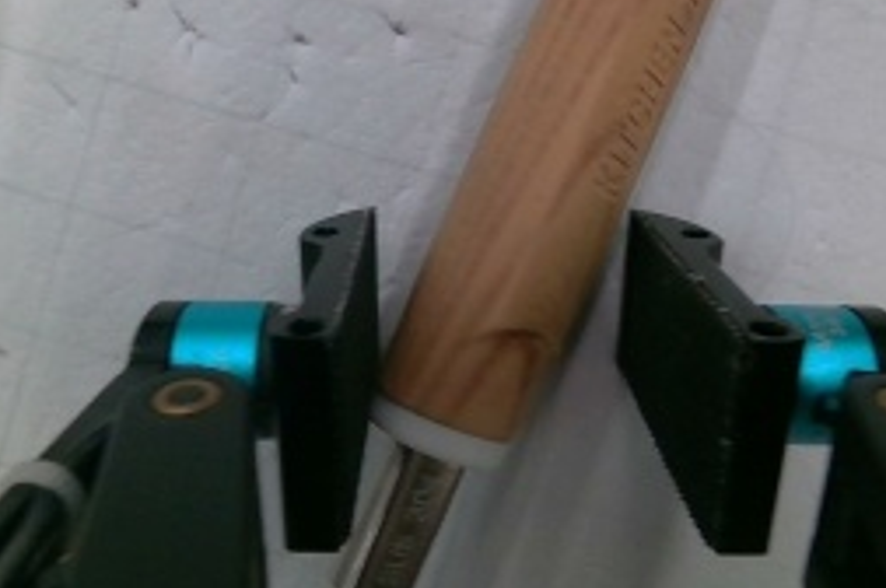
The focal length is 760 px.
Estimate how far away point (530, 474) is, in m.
0.109
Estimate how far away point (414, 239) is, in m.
0.109
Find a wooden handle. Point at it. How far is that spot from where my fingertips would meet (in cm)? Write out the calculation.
Where the fingertips would meet: at (495, 288), depth: about 11.4 cm
Wooden handle: at (530, 222), depth: about 9.0 cm
Forward = object depth - fingertip depth = 9.0 - 11.4 = -2.4 cm
Right of the fingertips: about 0.2 cm
Down from the fingertips: about -0.9 cm
Total distance = sqrt(forward^2 + right^2 + down^2) = sqrt((-2.4)^2 + 0.2^2 + (-0.9)^2) = 2.6 cm
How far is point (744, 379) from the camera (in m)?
0.068
